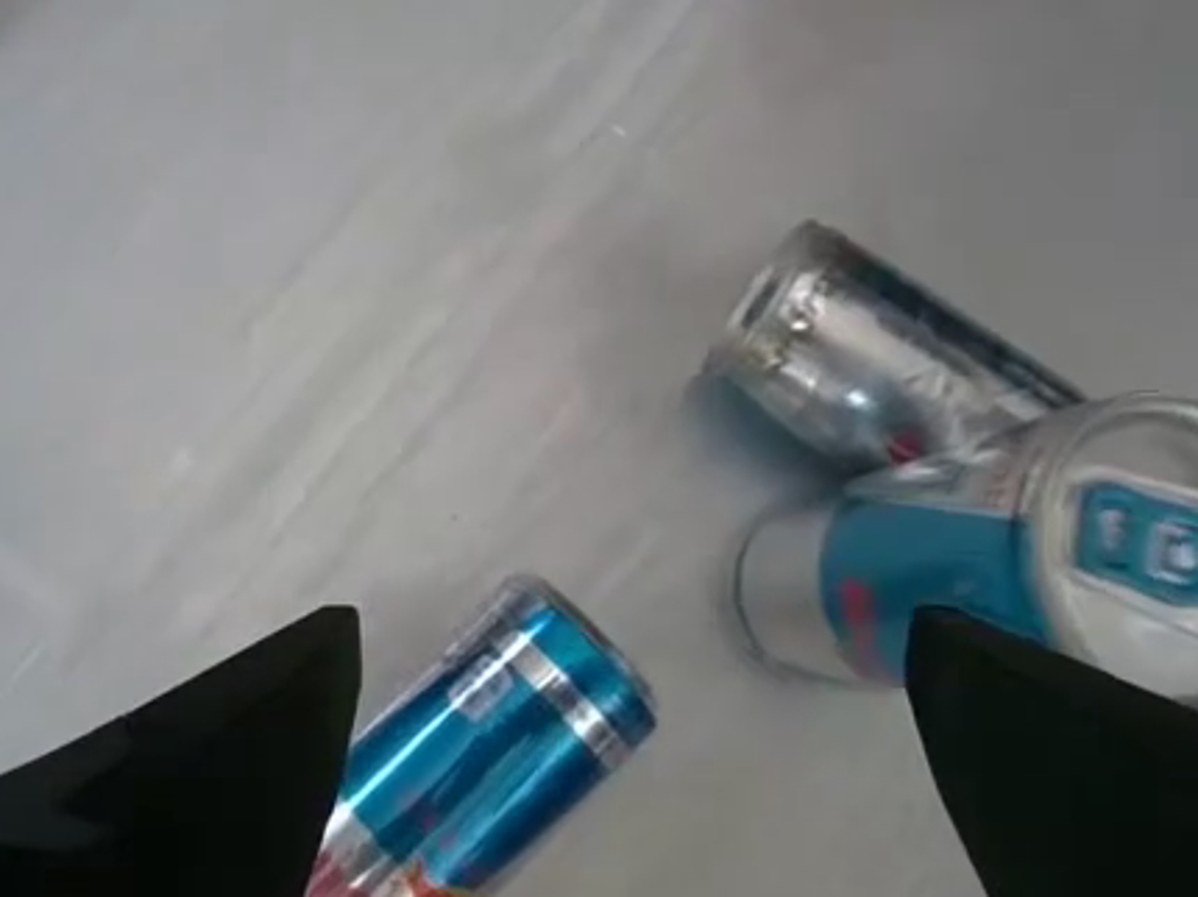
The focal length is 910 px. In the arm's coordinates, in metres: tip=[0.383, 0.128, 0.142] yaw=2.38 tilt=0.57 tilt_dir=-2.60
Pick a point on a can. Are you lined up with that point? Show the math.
Can: pixel (519, 722)
Spot straight below the gripper: (519, 654)
Gap right in the picture ≈ 0.000 m
Gap up in the picture ≈ -0.015 m
Picture right, in the arm's axes = (cos(yaw), sin(yaw)) = (cos(2.38), sin(2.38)) = (-0.724, 0.690)
Picture up, in the arm's axes = (-sin(yaw), cos(yaw)) = (-0.690, -0.724)
Move = gap right × picture right + gap up × picture up = 0.000 × (-0.724, 0.690) + (-0.015) × (-0.690, -0.724) = (0.010, 0.011) m
Goal = tip + move = (0.383, 0.128) + (0.010, 0.011) = (0.393, 0.139) m
Length of the move = √(0.010² + 0.011²) = 0.015 m
Lined up (within 0.02 m)? 0.015 < 0.02, so yes
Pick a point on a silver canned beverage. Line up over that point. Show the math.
Silver canned beverage: pixel (884, 377)
Spot straight below the gripper: (519, 654)
Gap right in the picture ≈ 0.091 m
Gap up in the picture ≈ 0.067 m
Picture right, in the arm's axes = (cos(yaw), sin(yaw)) = (cos(2.38), sin(2.38)) = (-0.724, 0.690)
Picture up, in the arm's axes = (-sin(yaw), cos(yaw)) = (-0.690, -0.724)
Move = gap right × picture right + gap up × picture up = 0.091 × (-0.724, 0.690) + 0.067 × (-0.690, -0.724) = (-0.112, 0.014) m
Goal = tip + move = (0.383, 0.128) + (-0.112, 0.014) = (0.271, 0.142) m
Length of the move = √((-0.112)² + 0.014²) = 0.113 m
Already lined up (within 0.02 m)? 0.113 ≥ 0.02, so no
